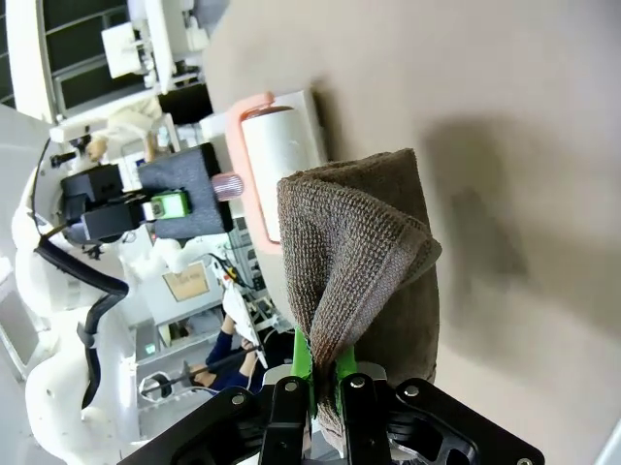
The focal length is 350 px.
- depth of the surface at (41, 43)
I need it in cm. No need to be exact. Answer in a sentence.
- The camera sees the surface at (41, 43) at a depth of 377 cm.
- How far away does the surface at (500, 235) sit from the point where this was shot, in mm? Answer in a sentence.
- From the viewpoint of this photo, the surface at (500, 235) is 175 mm away.
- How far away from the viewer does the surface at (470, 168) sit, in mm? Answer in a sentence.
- In this image, the depth of the surface at (470, 168) is roughly 179 mm.
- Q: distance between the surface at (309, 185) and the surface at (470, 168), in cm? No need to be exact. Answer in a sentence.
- The actual distance between the surface at (309, 185) and the surface at (470, 168) is close to 11 cm.
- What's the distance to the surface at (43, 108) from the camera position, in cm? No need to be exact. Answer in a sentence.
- The distance from the camera to the surface at (43, 108) is 401 cm.
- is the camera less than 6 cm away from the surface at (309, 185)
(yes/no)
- No
